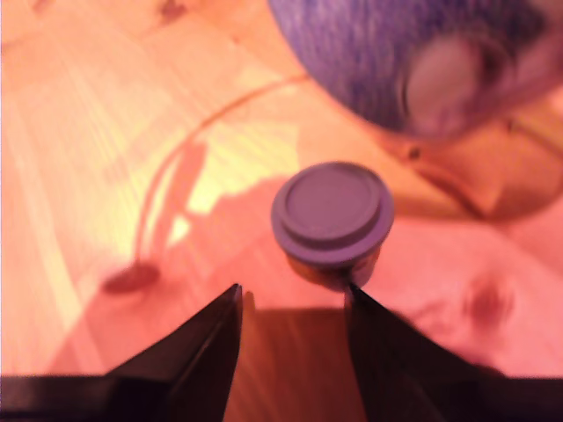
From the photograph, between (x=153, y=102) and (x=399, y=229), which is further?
(x=153, y=102)

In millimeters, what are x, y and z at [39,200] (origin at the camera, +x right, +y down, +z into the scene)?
(-128, -5, 208)

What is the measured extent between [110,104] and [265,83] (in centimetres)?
9.8

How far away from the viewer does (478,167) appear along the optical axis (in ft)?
0.538

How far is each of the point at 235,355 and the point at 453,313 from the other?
0.237 ft

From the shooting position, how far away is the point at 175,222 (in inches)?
7.07

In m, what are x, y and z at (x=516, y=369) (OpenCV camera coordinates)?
(0.068, 0.047, 0.120)

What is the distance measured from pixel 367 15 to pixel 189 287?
118mm

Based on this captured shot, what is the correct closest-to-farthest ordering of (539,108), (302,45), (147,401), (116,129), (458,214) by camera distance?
(147,401) < (302,45) < (458,214) < (539,108) < (116,129)

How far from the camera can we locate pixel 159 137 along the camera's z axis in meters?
0.217

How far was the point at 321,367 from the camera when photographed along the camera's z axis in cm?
13.1

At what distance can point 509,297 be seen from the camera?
0.132 metres

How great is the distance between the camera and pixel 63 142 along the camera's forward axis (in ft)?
0.764

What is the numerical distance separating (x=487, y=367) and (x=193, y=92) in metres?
0.199

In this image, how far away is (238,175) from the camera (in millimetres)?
189

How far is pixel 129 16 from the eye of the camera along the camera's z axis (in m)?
0.312

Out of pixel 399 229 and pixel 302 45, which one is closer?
pixel 302 45

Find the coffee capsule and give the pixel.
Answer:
(333, 221)
